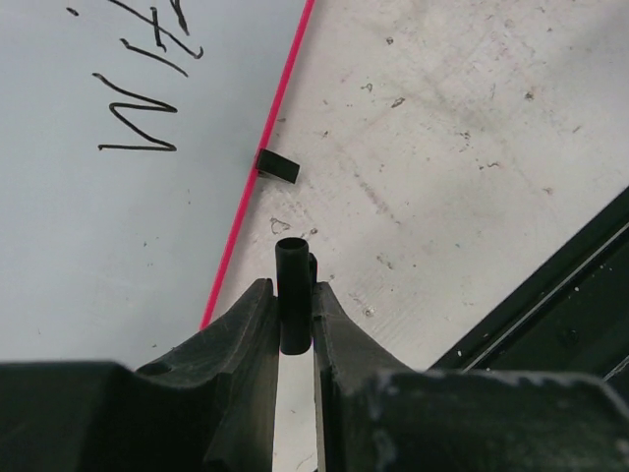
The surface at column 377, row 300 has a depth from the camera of 30.1 cm.
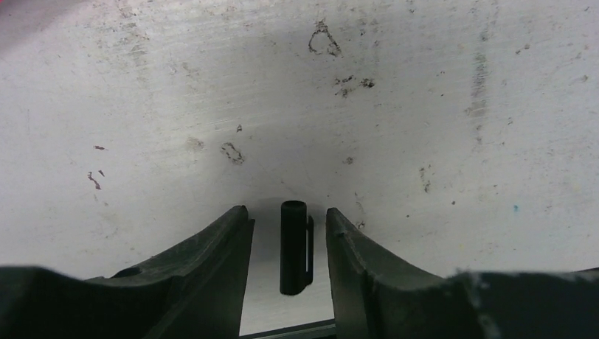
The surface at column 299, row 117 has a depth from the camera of 13.7 cm.
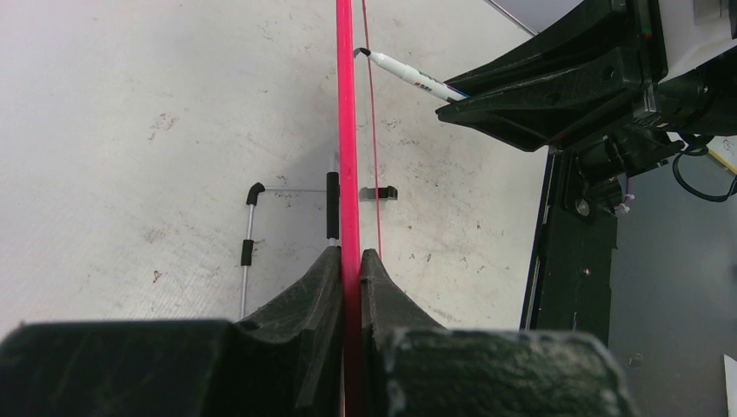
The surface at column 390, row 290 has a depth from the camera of 9.7 cm.
